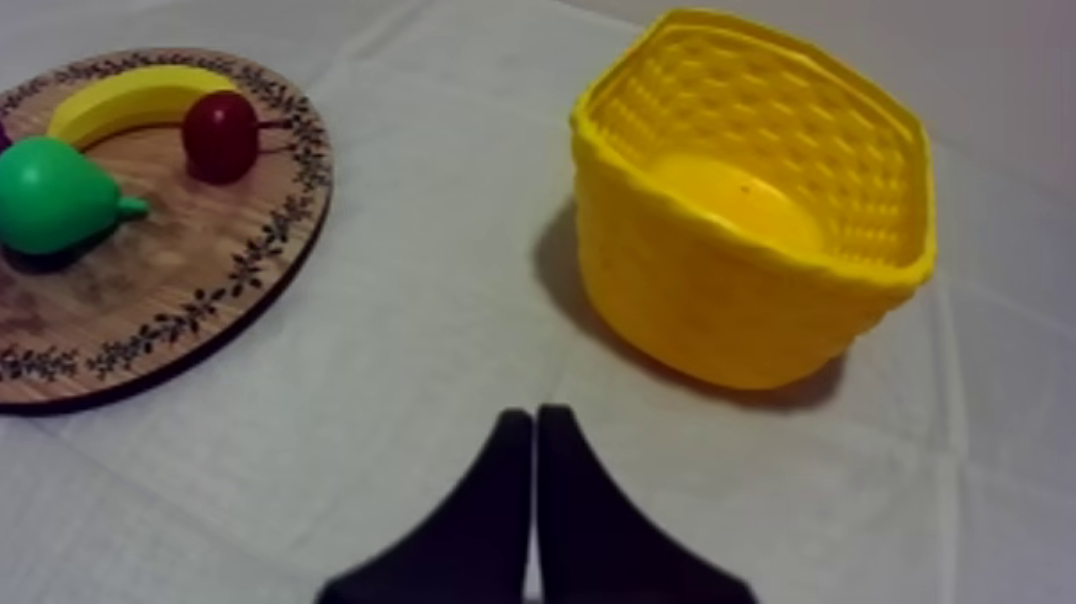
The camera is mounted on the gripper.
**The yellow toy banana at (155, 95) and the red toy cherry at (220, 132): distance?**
About 7.8 centimetres.

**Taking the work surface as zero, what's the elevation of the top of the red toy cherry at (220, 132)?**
About 4.4 centimetres.

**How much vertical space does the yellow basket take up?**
About 10.7 centimetres.

